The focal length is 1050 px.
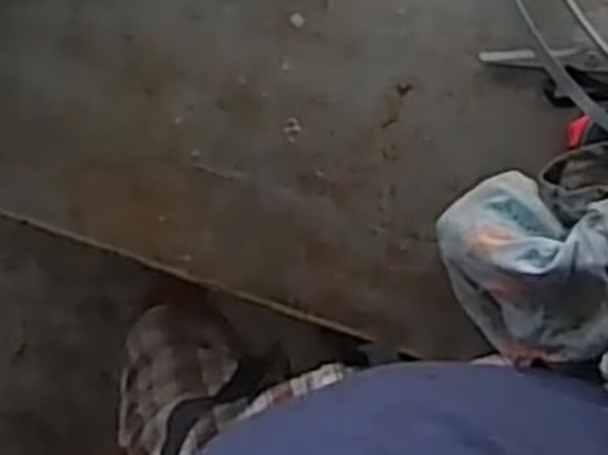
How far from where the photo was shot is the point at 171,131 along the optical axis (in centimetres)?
70.2

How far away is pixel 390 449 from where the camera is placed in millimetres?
463

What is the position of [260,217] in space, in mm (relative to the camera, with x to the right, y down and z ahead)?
(-25, -7, 706)

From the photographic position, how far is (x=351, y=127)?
69.4cm

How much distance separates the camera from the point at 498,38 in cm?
68.0

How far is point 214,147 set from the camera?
70.1 cm

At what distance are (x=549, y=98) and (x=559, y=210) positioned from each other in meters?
0.078

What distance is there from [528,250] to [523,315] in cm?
4.8

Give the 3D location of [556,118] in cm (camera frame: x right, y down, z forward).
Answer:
(16.4, -7.1, 66.7)

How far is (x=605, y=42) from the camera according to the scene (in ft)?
2.166

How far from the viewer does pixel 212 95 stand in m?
0.699

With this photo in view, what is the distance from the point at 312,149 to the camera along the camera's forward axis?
2.291ft

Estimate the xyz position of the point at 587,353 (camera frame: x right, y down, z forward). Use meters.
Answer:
(0.172, 0.077, 0.623)

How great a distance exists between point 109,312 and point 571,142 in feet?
3.026

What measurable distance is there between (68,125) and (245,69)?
0.114 metres

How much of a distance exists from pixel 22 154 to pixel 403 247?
0.244m

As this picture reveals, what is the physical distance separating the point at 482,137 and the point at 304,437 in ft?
0.898

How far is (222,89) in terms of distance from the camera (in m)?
0.699
